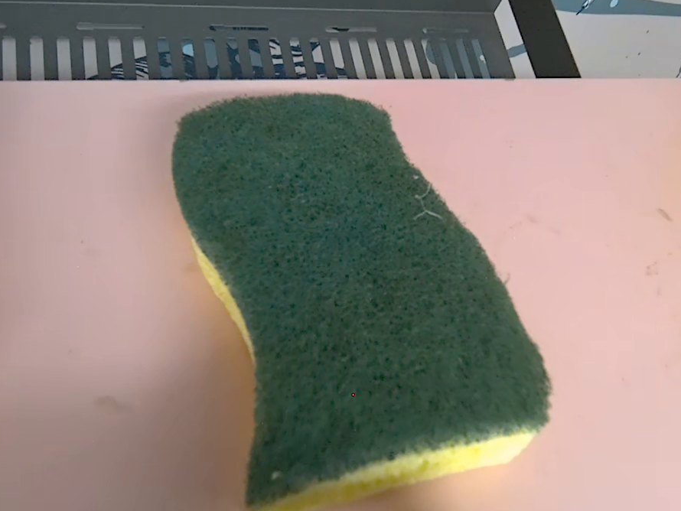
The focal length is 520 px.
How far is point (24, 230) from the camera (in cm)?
14.2
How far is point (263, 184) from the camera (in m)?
0.132
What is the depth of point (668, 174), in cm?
21.6
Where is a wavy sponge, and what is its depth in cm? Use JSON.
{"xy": [399, 369], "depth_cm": 10.6}
